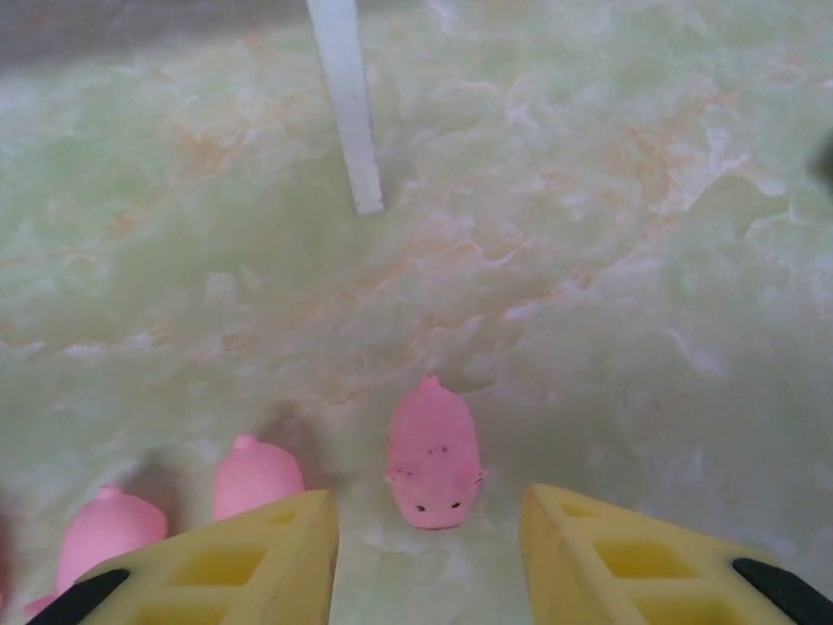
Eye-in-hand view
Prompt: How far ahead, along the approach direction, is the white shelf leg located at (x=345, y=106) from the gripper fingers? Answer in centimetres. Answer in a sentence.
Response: The approach-axis offset between the TCP and the white shelf leg located at (x=345, y=106) is 10.1 cm.

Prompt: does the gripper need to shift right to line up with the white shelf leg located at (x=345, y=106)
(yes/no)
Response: no

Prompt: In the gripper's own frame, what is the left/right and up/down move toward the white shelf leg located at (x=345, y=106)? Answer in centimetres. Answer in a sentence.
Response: In the gripper frame, pointing the fingers straight at the white shelf leg located at (x=345, y=106) calls for a shift of 2.5 cm left and 6.5 cm up.

